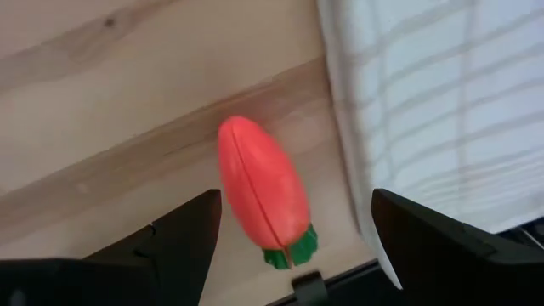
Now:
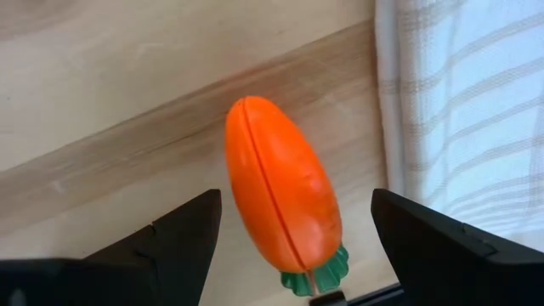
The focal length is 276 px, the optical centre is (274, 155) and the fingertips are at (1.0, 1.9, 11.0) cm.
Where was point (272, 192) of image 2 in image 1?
[254, 188]
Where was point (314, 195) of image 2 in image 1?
[287, 189]
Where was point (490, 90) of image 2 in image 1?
[416, 105]
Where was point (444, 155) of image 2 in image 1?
[388, 155]
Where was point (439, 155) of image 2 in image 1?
[383, 155]
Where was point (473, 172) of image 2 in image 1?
[413, 166]
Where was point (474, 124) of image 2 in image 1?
[408, 130]
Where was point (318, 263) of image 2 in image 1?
[292, 241]
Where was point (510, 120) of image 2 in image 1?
[437, 126]
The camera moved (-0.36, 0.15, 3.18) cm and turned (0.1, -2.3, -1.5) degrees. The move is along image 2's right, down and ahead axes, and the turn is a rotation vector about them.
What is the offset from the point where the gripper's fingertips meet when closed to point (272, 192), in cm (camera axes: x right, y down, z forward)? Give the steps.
In image 1: (254, 188)
Lens distortion: small
With the camera's turn undone = (254, 188) rotated by (-0.1, 2.3, 1.5) degrees = (264, 188)
Shift in x = 264 - 272 = -8 px, too small to triangulate
Depth ≈ 8.2 cm
Right of the camera = (x - centre x) · depth / focal length = (272 - 274) · 8.2 / 276 = -0.1 cm
Down from the camera = (y - centre y) · depth / focal length = (192 - 155) · 8.2 / 276 = 1.1 cm
Offset = (right, down, depth) - fingertips = (-0.1, 1.1, 8.2) - (1.0, 1.9, 11.0) = (-1.1, -0.8, -2.8) cm
Between the fingers? maybe
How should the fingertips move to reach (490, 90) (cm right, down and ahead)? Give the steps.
In image 1: (416, 105)
Lens distortion: small
With the camera's turn undone = (416, 105) rotated by (-0.1, 2.3, 1.5) degrees = (432, 108)
Shift in x = 432 - 490 = -58 px
Pixels from centre = 432 - 274 = 158 px
Depth = (focal length · move right - pixels from centre · move ahead) / shift = (276 · (-0.36) - 158 · 3.18) / (-58) = (-99.36 - 502.44) / (-58) = -601.8 / (-58) = 10.4 cm
Right of the camera = (x - centre x) · depth / focal length = (490 - 274) · 10.4 / 276 = 8.1 cm
Down from the camera = (y - centre y) · depth / focal length = (90 - 155) · 10.4 / 276 = -2.4 cm
Offset = (right, down, depth) - fingertips = (8.1, -2.4, 10.4) - (1.0, 1.9, 11.0) = (7.1, -4.3, -0.6) cm
Between the fingers? no
